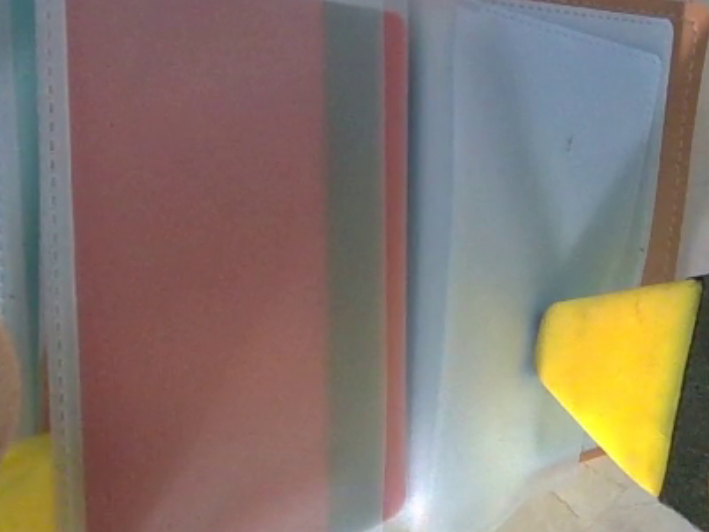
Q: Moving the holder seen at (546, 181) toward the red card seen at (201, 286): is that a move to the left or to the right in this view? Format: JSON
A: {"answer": "left"}
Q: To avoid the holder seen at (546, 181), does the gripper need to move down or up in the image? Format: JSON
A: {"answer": "down"}
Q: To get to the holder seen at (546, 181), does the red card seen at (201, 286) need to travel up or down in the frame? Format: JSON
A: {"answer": "up"}
